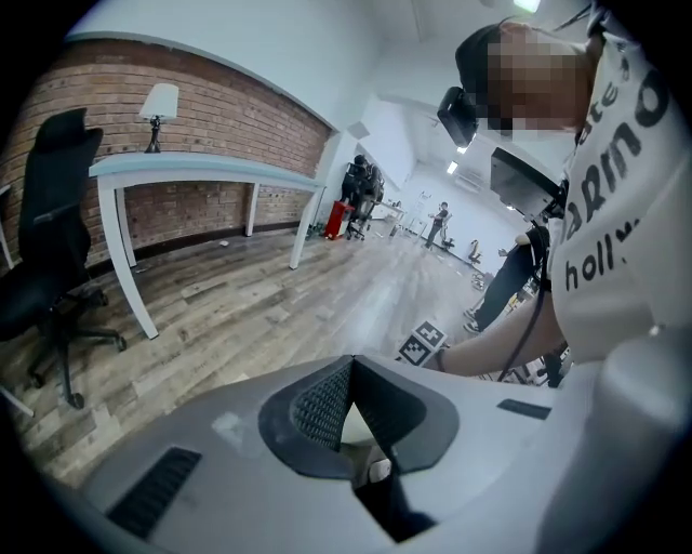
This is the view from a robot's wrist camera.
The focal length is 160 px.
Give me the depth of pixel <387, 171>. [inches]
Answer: 146.4
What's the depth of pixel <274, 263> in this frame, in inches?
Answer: 53.6
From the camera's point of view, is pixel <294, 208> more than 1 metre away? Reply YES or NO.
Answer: YES
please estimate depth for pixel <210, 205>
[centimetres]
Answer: 106.7
